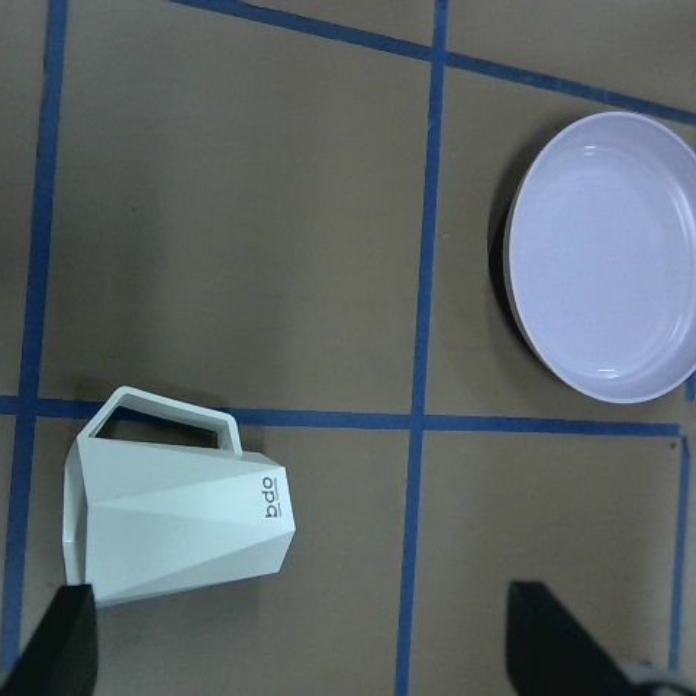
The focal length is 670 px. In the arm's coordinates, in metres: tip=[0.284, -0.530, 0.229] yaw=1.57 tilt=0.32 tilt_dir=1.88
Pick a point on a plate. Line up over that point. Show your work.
Plate: at (606, 260)
Going straight down, the gripper lands at: (172, 467)
Error right in the picture ≈ 0.327 m
Error up in the picture ≈ 0.116 m
Picture right, in the arm's axes = (cos(yaw), sin(yaw)) = (cos(1.57), sin(1.57)) = (0.001, 1.000)
Picture up, in the arm's axes = (-sin(yaw), cos(yaw)) = (-1.000, 0.001)
Move = error right × picture right + error up × picture up = 0.327 × (0.001, 1.000) + 0.116 × (-1.000, 0.001) = (-0.116, 0.327) m
Target = tip + move = (0.284, -0.530) + (-0.116, 0.327) = (0.168, -0.203) m
Distance to move = √((-0.116)² + 0.327²) = 0.347 m
Already lined up (within 0.02 m)? 0.347 ≥ 0.02, so no
